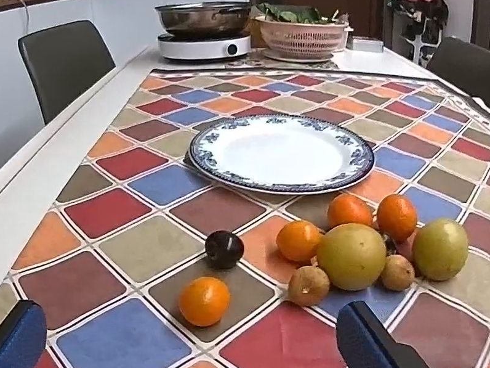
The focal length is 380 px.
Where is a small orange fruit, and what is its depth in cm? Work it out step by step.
Location: (203, 302)
Edge pixels: (190, 324), (216, 278)
Size in the image = √((216 − 190)² + (324 − 278)²) = 53 px
True size ≈ 3.3 cm
Distance = focal length × true size / size in the image = 380 × 3.3 / 53 = 23.7 cm
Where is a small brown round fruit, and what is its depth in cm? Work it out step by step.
Location: (309, 285)
Edge pixels: (299, 305), (318, 267)
Size in the image = √((318 − 299)² + (305 − 267)²) = 42 px
True size ≈ 2.8 cm
Distance = focal length × true size / size in the image = 380 × 2.8 / 42 = 25.3 cm
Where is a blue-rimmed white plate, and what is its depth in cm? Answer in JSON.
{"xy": [295, 155], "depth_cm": 43.5}
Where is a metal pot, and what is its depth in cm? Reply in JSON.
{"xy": [189, 21], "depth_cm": 87.0}
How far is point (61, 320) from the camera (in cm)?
24.8
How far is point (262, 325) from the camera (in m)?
0.24
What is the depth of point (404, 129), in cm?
50.3
